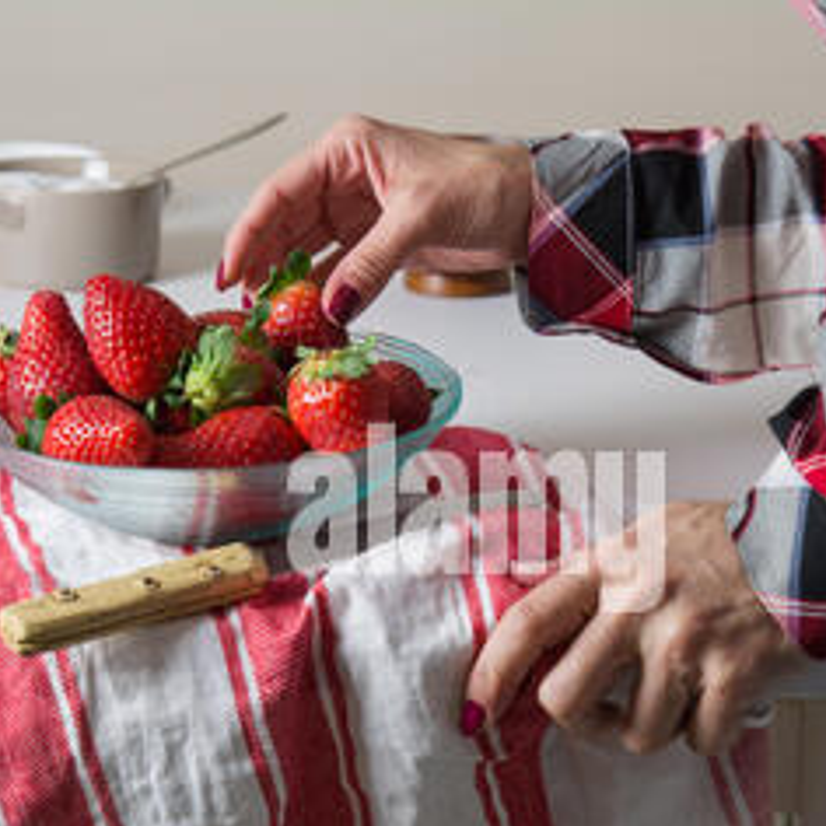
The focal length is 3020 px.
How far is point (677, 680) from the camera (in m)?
1.27
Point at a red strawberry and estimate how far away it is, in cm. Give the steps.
Position in the image: (232, 439)
Endpoints: (159, 449), (295, 435)
Apparent size = √((295 − 159)² + (449 − 435)²) = 137 px
True size ≈ 5.9 cm
Distance from the camera = focal length × true size ÷ apparent size = 3020 × 5.9 ÷ 137 = 130.1 cm
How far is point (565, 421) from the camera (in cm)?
150.6
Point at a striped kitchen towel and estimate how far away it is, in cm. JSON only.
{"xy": [236, 775], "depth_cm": 125.7}
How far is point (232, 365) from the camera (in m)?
1.31
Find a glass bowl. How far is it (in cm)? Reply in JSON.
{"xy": [211, 488], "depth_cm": 128.6}
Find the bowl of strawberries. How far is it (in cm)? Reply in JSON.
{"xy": [201, 407], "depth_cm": 131.7}
